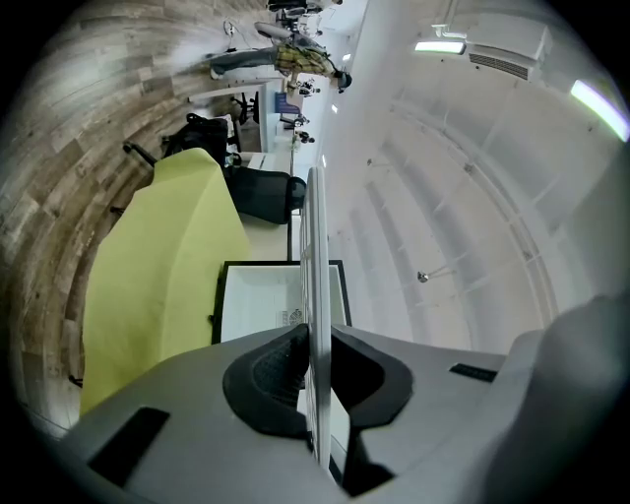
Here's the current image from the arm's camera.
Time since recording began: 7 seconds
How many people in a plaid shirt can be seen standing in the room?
One person
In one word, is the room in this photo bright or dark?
Bright
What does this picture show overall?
A sideways fisheye view from a gripper with dark fingers shows an indoor room with a wood-look floor, a white ceiling, furniture and a person in the background.
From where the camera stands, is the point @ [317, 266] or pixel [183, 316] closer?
The point @ [317, 266]
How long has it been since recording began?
7 seconds
